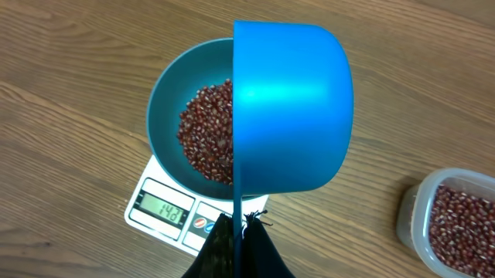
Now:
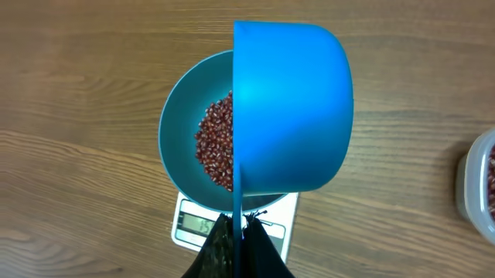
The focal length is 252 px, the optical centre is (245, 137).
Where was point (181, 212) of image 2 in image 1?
[142, 191]
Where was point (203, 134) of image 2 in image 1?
[188, 115]
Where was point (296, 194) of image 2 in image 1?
[267, 196]
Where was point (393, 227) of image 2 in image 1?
[343, 239]
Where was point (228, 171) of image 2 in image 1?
[210, 159]
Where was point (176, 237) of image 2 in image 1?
[130, 217]
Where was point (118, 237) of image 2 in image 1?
[54, 206]
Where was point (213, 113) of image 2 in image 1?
[205, 97]
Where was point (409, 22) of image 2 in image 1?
[389, 66]
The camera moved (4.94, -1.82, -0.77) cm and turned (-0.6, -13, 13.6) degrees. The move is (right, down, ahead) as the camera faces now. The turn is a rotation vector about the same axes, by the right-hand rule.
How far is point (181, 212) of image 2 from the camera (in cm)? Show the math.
Match in image 1: (142, 191)
Lens distortion: small
Corrected for the turn = (142, 191) rotated by (0.6, 13, -13.6) degrees = (218, 200)
Shift in x = 218 - 181 = 37 px
Pixels from centre = 218 - 245 = -27 px
Depth = (focal length * move right - pixels from centre * move ahead) / shift = (252 * 4.94 - (-27) * (-0.77)) / 37 = (1244.88 - 20.79) / 37 = 1224.09 / 37 = 33.1 cm
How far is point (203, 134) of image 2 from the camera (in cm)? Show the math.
Match in image 1: (188, 115)
Lens distortion: small
Corrected for the turn = (188, 115) rotated by (0.6, 13, -13.6) degrees = (242, 120)
Shift in x = 242 - 203 = 39 px
Pixels from centre = 242 - 245 = -3 px
Depth = (focal length * move right - pixels from centre * move ahead) / shift = (252 * 4.94 - (-3) * (-0.77)) / 39 = (1244.88 - 2.31) / 39 = 1242.57 / 39 = 31.9 cm
